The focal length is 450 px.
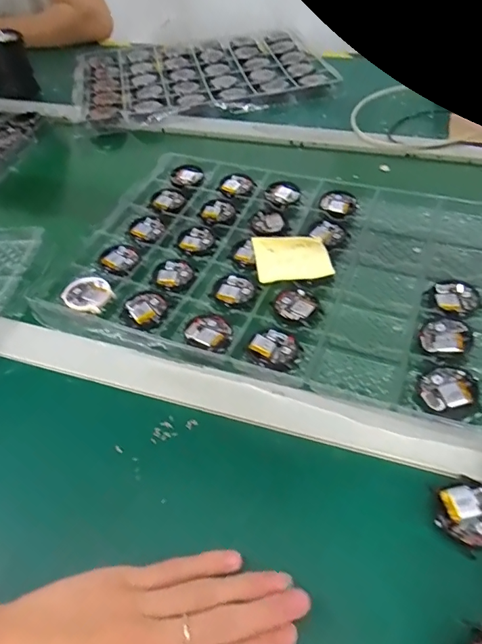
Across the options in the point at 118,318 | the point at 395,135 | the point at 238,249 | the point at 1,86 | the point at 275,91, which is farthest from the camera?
the point at 1,86

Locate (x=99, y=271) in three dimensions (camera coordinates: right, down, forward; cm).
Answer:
(-15.5, -5.6, 49.3)

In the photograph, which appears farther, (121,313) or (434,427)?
(121,313)

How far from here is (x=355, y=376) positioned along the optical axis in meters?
0.383

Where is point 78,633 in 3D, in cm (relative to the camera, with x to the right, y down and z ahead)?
(-8.5, 16.2, 23.4)

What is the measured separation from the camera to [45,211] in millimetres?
1037

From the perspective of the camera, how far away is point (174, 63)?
0.847m

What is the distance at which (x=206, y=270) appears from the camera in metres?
0.478

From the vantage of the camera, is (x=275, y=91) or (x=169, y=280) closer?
(x=169, y=280)

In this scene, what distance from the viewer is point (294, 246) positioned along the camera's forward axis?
0.482 metres

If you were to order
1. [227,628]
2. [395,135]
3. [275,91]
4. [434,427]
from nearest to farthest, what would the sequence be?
[227,628] → [434,427] → [395,135] → [275,91]

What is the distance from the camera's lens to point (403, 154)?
61.6 centimetres

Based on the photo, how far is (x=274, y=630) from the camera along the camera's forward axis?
0.258 metres

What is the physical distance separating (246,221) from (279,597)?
0.387 meters

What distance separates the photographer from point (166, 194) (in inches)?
22.63

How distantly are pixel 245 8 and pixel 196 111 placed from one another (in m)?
1.117

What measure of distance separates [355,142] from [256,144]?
5.98 inches

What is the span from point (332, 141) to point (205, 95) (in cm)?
24.2

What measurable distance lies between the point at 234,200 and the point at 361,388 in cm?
30.1

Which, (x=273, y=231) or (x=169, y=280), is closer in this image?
(x=169, y=280)

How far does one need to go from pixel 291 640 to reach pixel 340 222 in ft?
1.328

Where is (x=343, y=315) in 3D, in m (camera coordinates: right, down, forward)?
(0.099, -0.006, 0.431)

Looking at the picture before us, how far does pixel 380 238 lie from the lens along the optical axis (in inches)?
19.61
